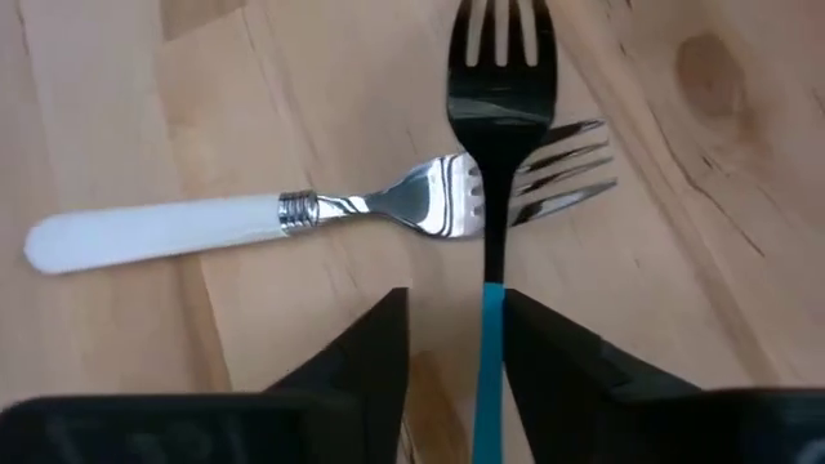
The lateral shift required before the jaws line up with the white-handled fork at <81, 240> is 11.7 cm to the left.
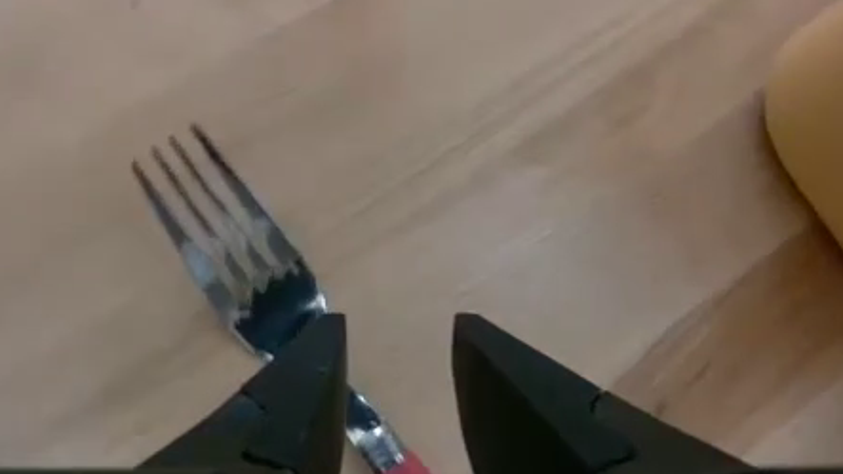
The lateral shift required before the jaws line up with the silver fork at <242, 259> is 4.0 cm to the left.
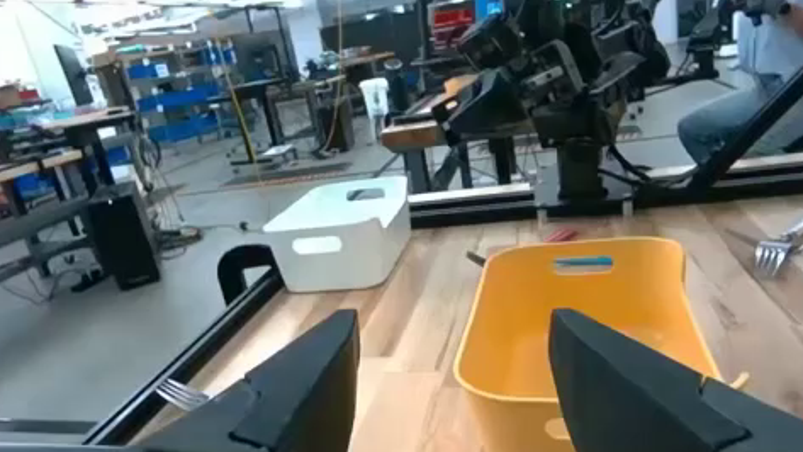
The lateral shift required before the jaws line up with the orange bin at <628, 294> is 16.0 cm to the right.
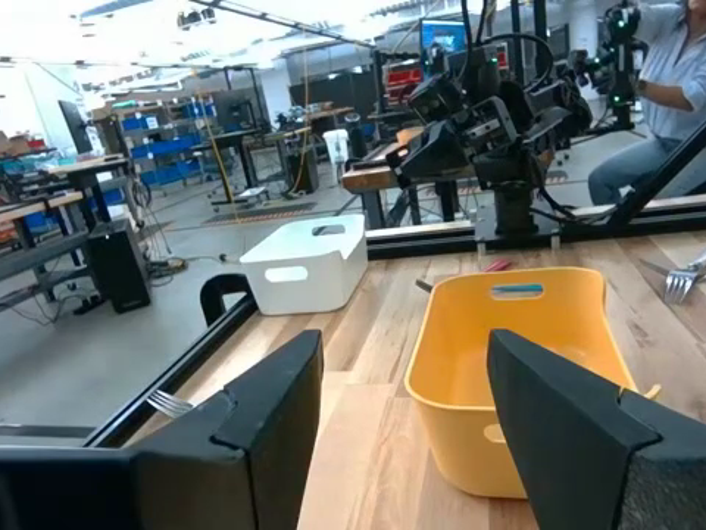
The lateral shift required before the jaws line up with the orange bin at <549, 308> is 15.4 cm to the right.
